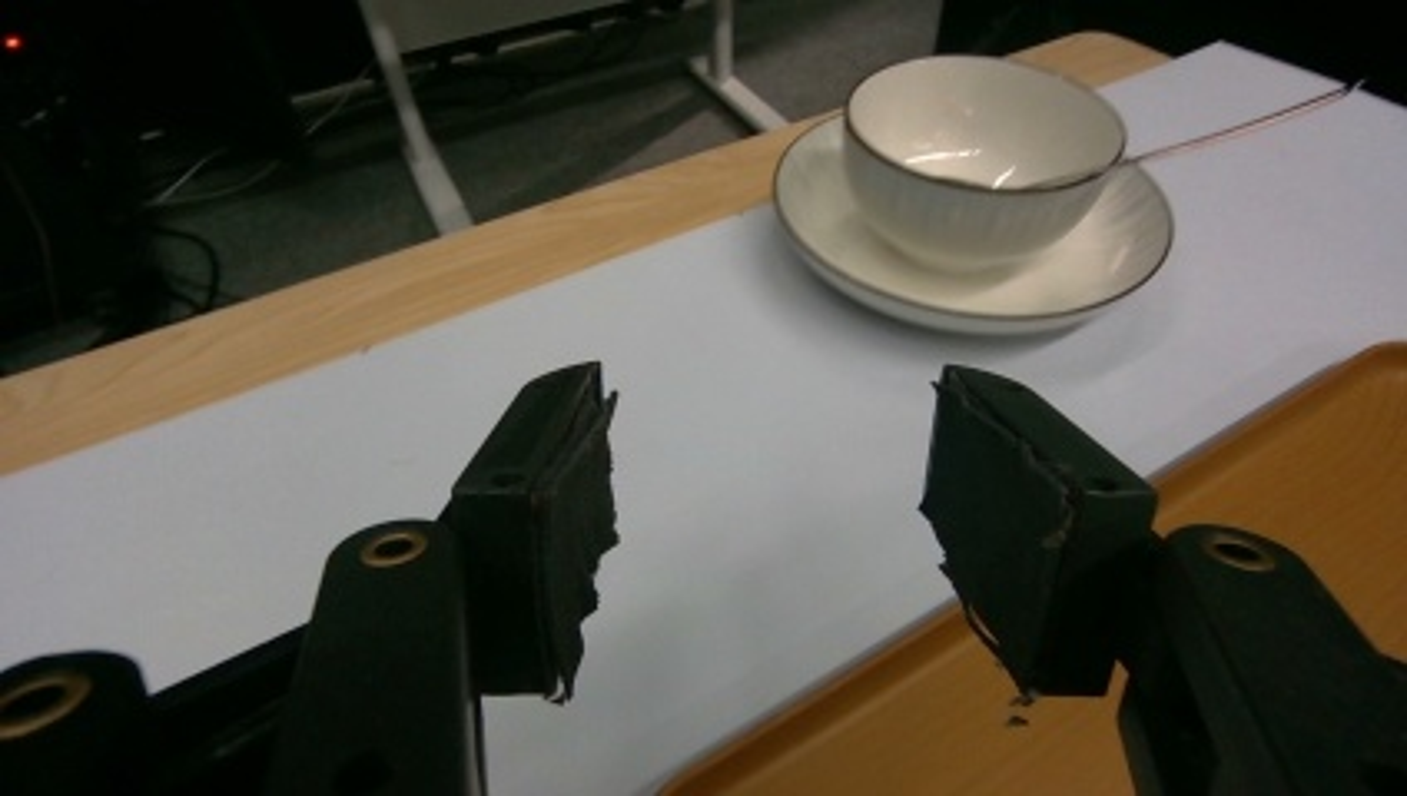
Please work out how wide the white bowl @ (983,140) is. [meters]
The real width of the white bowl @ (983,140) is roughly 0.110 meters.

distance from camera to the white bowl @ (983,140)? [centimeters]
The white bowl @ (983,140) sits 34.8 centimeters from the camera.

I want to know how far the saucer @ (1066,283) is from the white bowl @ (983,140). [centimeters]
The actual distance between the saucer @ (1066,283) and the white bowl @ (983,140) is close to 8.2 centimeters.

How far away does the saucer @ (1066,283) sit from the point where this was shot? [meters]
Seen from the camera, the saucer @ (1066,283) lies at a depth of 0.325 meters.

